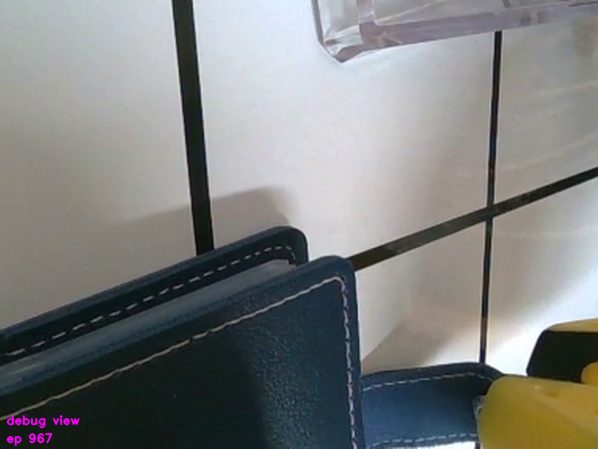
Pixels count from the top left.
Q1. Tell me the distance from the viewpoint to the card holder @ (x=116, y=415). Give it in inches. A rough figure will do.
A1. In camera coordinates, the card holder @ (x=116, y=415) has a depth of 3 inches.

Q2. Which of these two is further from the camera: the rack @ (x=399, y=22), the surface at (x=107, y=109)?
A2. Of the rack @ (x=399, y=22) and the surface at (x=107, y=109), the more distant from the viewpoint is the rack @ (x=399, y=22).

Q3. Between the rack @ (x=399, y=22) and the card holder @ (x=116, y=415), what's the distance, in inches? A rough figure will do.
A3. Measured point to point, the rack @ (x=399, y=22) and the card holder @ (x=116, y=415) are 4 inches apart.

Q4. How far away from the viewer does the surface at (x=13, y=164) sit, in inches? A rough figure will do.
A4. The distance from the camera to the surface at (x=13, y=164) comes out to 3 inches.

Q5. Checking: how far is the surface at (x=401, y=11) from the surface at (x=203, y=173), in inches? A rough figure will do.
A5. In the real scene, the surface at (x=401, y=11) and the surface at (x=203, y=173) are separated by 2 inches, point to point.

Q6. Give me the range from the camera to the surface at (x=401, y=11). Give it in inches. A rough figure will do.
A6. In camera coordinates, the surface at (x=401, y=11) has a depth of 5 inches.

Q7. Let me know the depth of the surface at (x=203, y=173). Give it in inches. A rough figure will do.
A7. The distance from the camera to the surface at (x=203, y=173) is 4 inches.

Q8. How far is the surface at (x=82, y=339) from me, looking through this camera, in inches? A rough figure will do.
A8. Along the camera's viewing axis, the surface at (x=82, y=339) is 3 inches out.

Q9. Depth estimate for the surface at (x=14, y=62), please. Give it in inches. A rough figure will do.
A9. In this image, the depth of the surface at (x=14, y=62) is roughly 3 inches.

